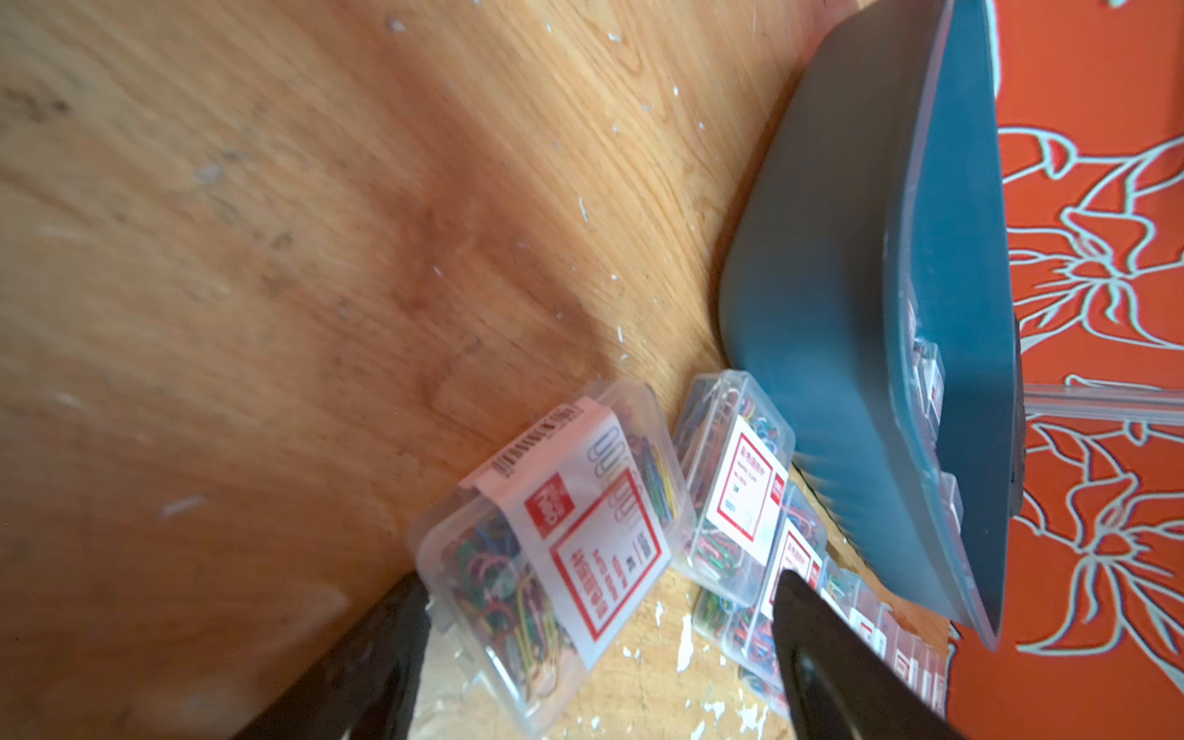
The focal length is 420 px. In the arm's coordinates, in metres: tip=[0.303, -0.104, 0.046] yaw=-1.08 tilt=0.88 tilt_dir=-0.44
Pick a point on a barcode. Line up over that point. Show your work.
Barcode: at (503, 458)
Where the gripper would land: (594, 590)
Error right in the image ≈ -0.014 m
Error up in the image ≈ 0.028 m
Image right, in the arm's axes = (cos(yaw), sin(yaw)) = (cos(-1.08), sin(-1.08)) = (0.471, -0.882)
Image up, in the arm's axes = (-sin(yaw), cos(yaw)) = (0.882, 0.471)
Move = error right × image right + error up × image up = -0.014 × (0.471, -0.882) + 0.028 × (0.882, 0.471) = (0.018, 0.026) m
New position = tip + move = (0.303, -0.104) + (0.018, 0.026) = (0.321, -0.078) m
Length of the move = √(0.018² + 0.026²) = 0.032 m
Lined up before moving (within 0.02 m)? 0.032 ≥ 0.02, so no
